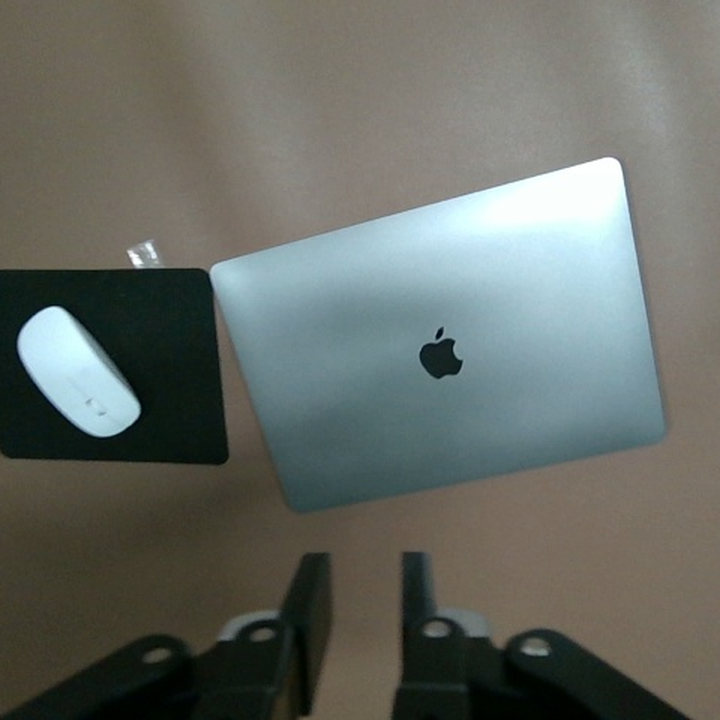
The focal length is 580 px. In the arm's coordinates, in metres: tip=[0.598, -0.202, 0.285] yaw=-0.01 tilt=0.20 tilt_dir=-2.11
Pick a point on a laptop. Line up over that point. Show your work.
Laptop: at (462, 338)
Where the gripper would land: (427, 351)
Offset right in the picture ≈ 0.026 m
Offset up in the picture ≈ 0.010 m
Picture right, in the arm's axes = (cos(yaw), sin(yaw)) = (cos(-0.01), sin(-0.01)) = (1.000, -0.010)
Picture up, in the arm's axes = (-sin(yaw), cos(yaw)) = (0.010, 1.000)
Move = offset right × picture right + offset up × picture up = 0.026 × (1.000, -0.010) + 0.010 × (0.010, 1.000) = (0.026, 0.010) m
Goal = tip + move = (0.598, -0.202) + (0.026, 0.010) = (0.624, -0.192) m
Distance to move = √(0.026² + 0.010²) = 0.028 m
Lined up before moving (within 0.02 m)? 0.028 ≥ 0.02, so no
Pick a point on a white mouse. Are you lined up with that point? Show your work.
White mouse: at (65, 360)
Where the gripper would land: (427, 351)
Offset right in the picture ≈ -0.279 m
Offset up in the picture ≈ -0.005 m
Picture right, in the arm's axes = (cos(yaw), sin(yaw)) = (cos(-0.01), sin(-0.01)) = (1.000, -0.010)
Picture up, in the arm's axes = (-sin(yaw), cos(yaw)) = (0.010, 1.000)
Move = offset right × picture right + offset up × picture up = -0.279 × (1.000, -0.010) + (-0.005) × (0.010, 1.000) = (-0.279, -0.002) m
Goal = tip + move = (0.598, -0.202) + (-0.279, -0.002) = (0.319, -0.204) m
Distance to move = √((-0.279)² + (-0.002)²) = 0.279 m
Lined up (within 0.02 m)? 0.279 ≥ 0.02, so no
